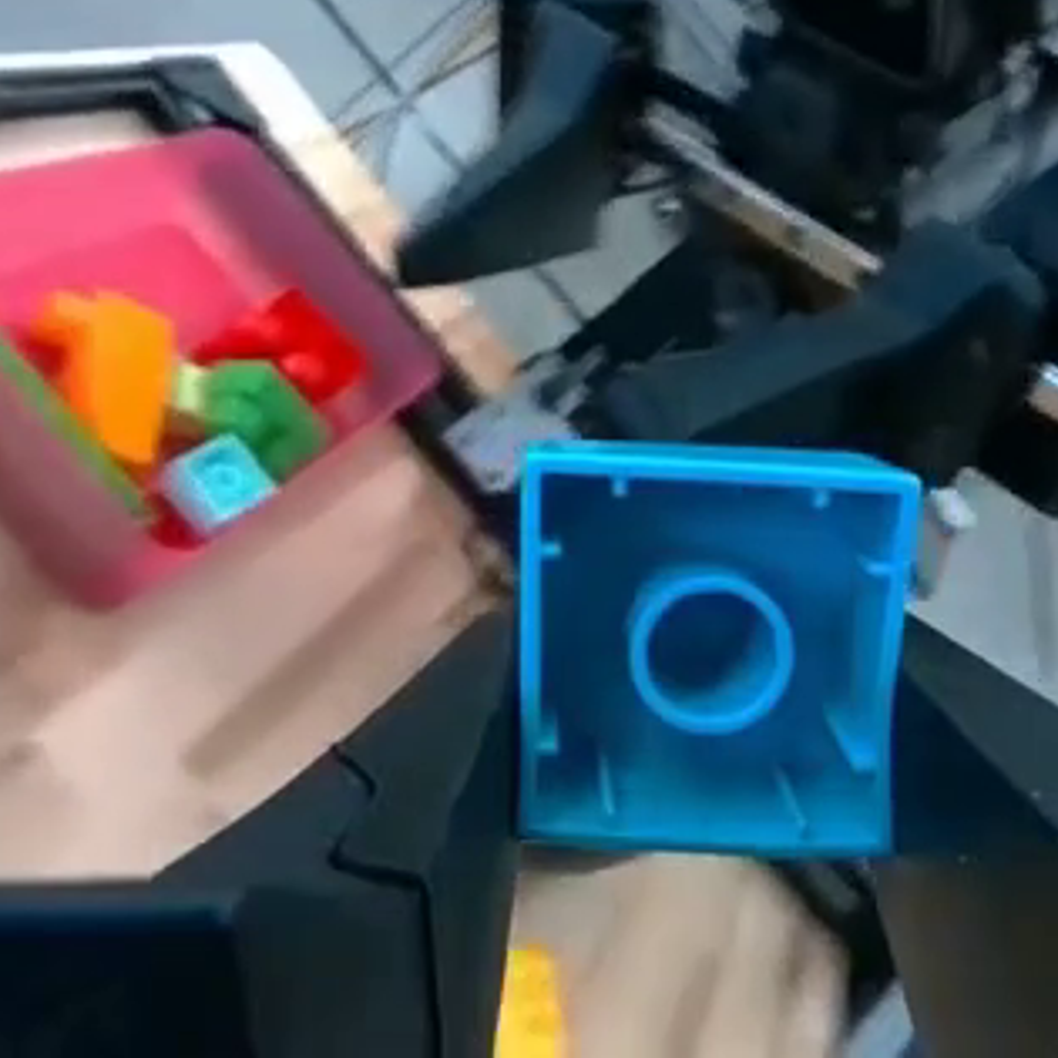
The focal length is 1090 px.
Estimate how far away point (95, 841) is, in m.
0.409
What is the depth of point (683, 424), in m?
0.200
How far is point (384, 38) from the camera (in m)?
3.130
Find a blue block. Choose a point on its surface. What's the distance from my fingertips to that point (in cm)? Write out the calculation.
Where the fingertips would meet: pixel (691, 653), depth ≈ 11.0 cm
Blue block: pixel (713, 649), depth ≈ 10.0 cm
Ahead = object depth - fingertip depth = 10.0 - 11.0 = -1.0 cm
Right of the fingertips ≈ 0.1 cm
Down from the fingertips ≈ -0.2 cm
Distance = √(ahead² + right² + down²) = √((-1.0)² + 0.1² + (-0.2)²) = 1.0 cm
